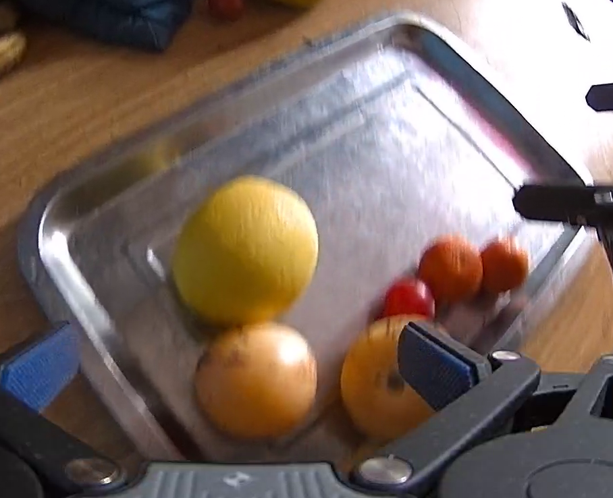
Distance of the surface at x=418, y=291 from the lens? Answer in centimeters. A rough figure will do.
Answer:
23
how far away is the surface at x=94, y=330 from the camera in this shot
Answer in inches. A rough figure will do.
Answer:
8
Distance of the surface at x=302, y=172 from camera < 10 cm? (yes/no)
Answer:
No.
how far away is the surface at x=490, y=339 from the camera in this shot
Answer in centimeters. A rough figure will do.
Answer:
25
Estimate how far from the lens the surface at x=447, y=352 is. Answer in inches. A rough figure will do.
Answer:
5
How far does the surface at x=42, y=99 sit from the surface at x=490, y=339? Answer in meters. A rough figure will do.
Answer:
0.28
